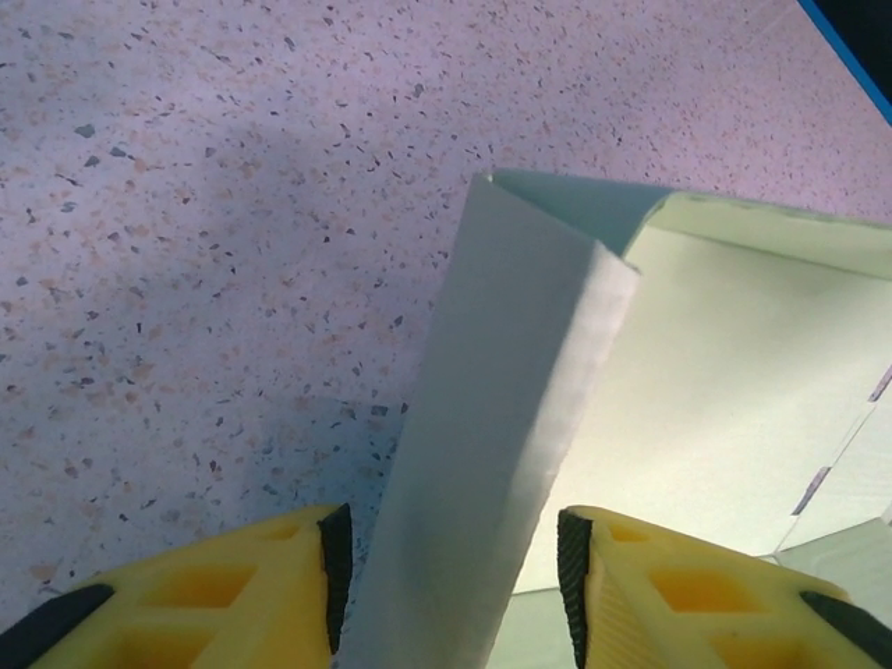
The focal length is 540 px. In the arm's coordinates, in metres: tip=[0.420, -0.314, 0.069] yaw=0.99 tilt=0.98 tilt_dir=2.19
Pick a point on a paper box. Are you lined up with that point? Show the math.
Paper box: pixel (600, 282)
Spot straight below the gripper: (453, 533)
Offset right in the image ≈ -0.008 m (as if seen from straight overhead; perspective puts the point's pixel right of the landing spot)
Offset up in the image ≈ 0.023 m
Image right, in the arm's axes = (cos(yaw), sin(yaw)) = (cos(0.99), sin(0.99)) = (0.549, 0.836)
Image up, in the arm's axes = (-sin(yaw), cos(yaw)) = (-0.836, 0.549)
Move = offset right · image right + offset up · image up = -0.008 · (0.549, 0.836) + 0.023 · (-0.836, 0.549) = (-0.024, 0.006) m
New position = tip + move = (0.420, -0.314) + (-0.024, 0.006) = (0.396, -0.308) m
Length of the move = √((-0.024)² + 0.006²) = 0.025 m
Lined up (within 0.02 m)? 0.025 ≥ 0.02, so no
